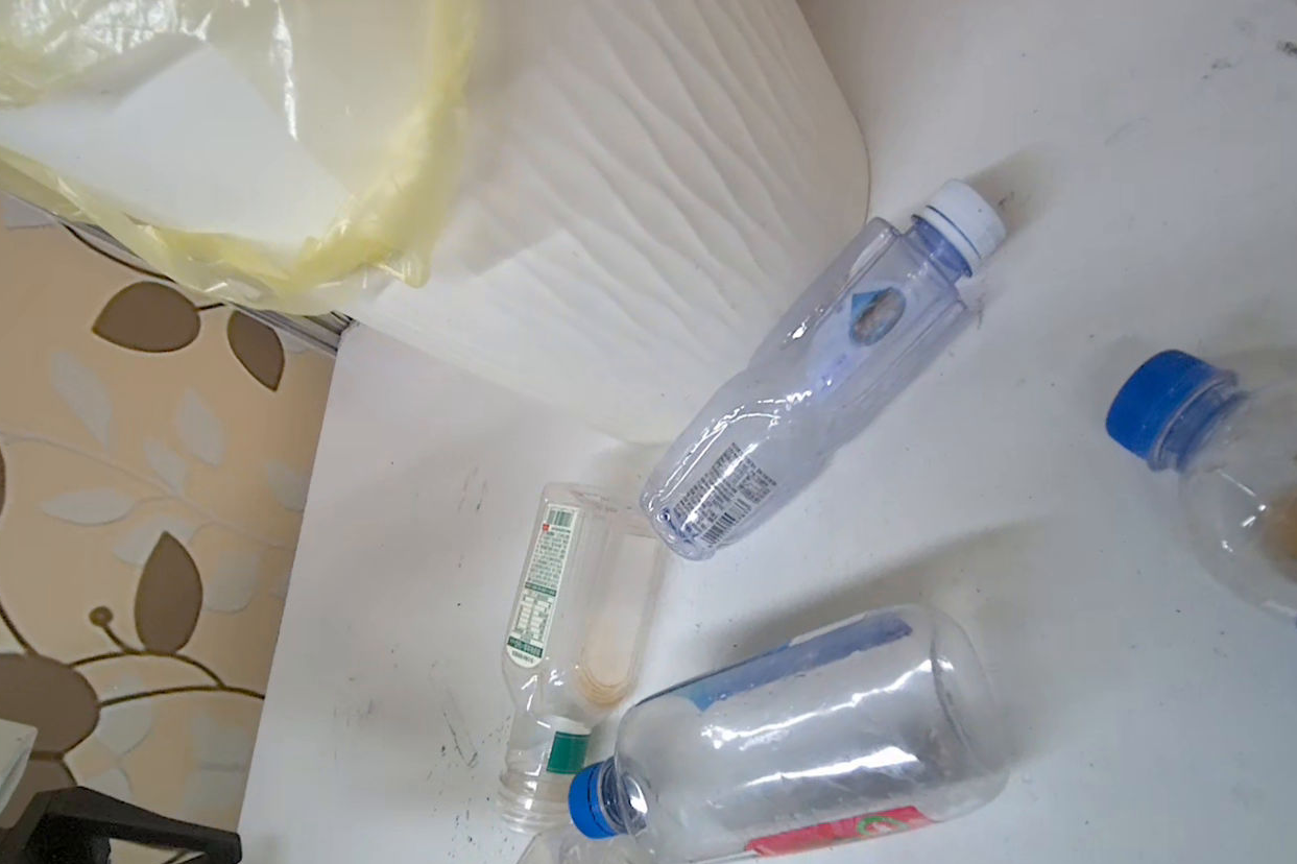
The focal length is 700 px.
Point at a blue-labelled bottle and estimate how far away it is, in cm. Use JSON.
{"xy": [886, 310], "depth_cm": 27.9}
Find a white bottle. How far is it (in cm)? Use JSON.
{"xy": [594, 566], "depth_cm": 34.8}
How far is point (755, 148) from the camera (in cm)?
28.2
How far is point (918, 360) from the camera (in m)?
0.297
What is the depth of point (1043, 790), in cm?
23.7
